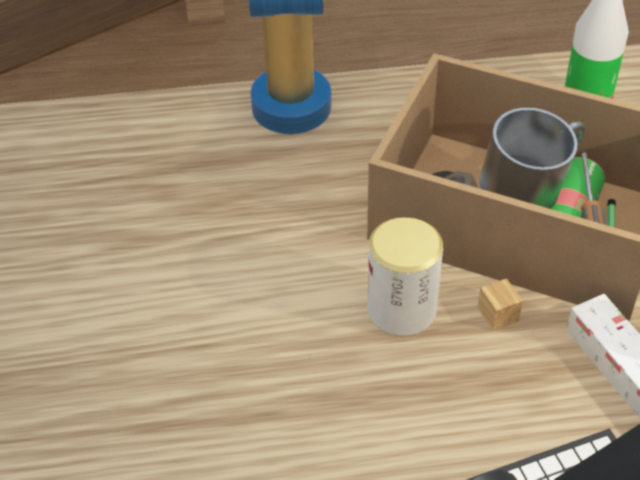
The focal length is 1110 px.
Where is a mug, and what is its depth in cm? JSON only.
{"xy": [531, 148], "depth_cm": 123.8}
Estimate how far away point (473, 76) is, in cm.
127.7
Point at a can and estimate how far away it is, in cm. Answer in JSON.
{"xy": [404, 276], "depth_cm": 108.7}
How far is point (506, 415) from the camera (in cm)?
109.5
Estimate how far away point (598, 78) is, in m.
1.301
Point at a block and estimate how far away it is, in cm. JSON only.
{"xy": [499, 304], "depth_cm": 114.4}
